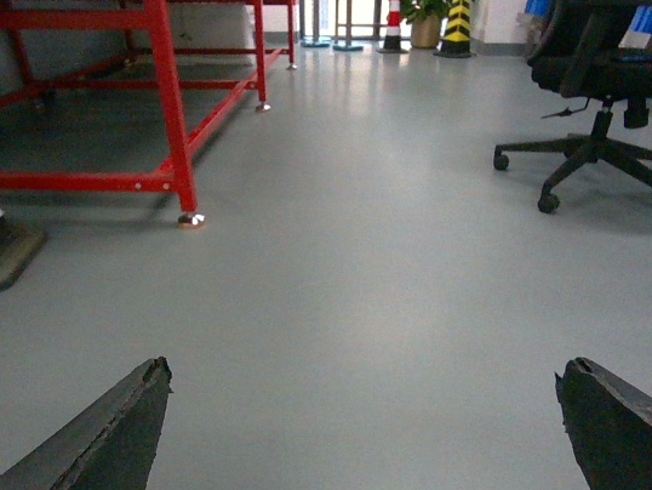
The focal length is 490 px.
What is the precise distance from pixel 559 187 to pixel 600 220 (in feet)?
0.864

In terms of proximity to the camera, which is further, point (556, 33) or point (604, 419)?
point (556, 33)

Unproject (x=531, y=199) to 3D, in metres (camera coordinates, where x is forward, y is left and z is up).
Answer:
(1.640, -0.687, 0.151)

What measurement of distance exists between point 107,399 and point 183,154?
4.305 ft

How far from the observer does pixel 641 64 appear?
1.349 metres

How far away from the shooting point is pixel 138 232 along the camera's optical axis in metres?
1.389

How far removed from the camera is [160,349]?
3.111 ft

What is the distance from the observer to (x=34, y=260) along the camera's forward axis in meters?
1.250

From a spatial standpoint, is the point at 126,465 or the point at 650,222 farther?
the point at 650,222

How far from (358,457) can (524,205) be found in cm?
112.8

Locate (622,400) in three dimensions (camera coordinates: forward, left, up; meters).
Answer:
(0.084, -0.052, -0.027)

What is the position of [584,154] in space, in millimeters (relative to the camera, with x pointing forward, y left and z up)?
(1614, -850, 296)

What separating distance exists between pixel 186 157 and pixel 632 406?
1.346 metres

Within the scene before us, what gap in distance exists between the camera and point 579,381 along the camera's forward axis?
3.69 inches

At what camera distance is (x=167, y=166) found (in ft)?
4.973

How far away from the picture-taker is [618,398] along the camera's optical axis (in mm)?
85

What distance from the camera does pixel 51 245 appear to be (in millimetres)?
1317

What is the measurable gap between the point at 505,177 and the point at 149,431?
1879 mm

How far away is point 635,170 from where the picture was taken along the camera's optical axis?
1571 mm

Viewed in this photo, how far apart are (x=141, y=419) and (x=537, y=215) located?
5.253 feet
